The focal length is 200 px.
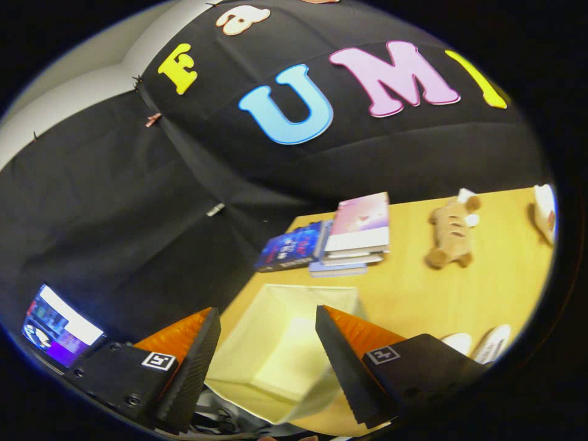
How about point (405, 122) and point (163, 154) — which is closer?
point (405, 122)

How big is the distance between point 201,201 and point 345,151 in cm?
77.3

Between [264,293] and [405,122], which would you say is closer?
[264,293]

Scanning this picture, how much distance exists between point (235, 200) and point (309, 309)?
0.83 meters

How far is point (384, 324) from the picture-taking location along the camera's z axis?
12.72 inches

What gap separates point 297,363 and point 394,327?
0.21 metres

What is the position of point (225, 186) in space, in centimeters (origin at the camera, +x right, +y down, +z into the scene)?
(-36.3, -21.4, 102.5)

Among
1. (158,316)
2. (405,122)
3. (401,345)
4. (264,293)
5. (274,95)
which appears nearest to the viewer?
(401,345)

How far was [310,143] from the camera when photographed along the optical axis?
0.70 metres

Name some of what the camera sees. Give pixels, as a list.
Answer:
- worktop (482, 288)

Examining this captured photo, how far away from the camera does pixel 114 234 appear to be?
62.8 cm

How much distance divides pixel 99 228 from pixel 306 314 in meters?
0.92

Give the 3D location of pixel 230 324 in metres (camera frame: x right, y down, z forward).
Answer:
(-0.187, 0.370, 0.523)

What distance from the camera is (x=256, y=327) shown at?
337 mm

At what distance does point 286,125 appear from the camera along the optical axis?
680mm

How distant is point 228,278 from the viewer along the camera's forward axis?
0.99 metres

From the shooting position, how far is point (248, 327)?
323 mm

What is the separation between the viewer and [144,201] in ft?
2.54
